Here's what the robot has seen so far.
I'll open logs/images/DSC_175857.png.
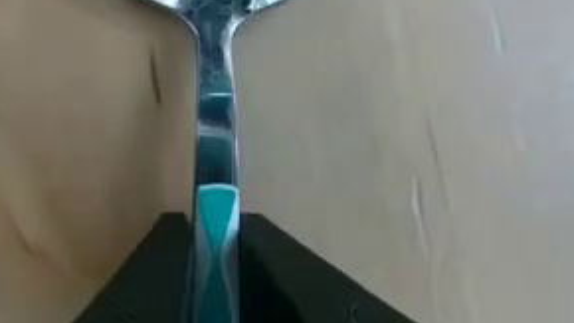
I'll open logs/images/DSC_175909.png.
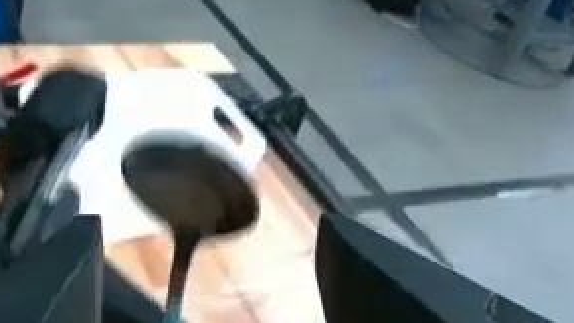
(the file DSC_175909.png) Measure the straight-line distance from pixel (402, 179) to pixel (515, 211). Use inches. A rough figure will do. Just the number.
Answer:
16
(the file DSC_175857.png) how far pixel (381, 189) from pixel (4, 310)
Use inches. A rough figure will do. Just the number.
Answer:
3
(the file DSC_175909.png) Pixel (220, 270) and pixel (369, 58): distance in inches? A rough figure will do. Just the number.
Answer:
107
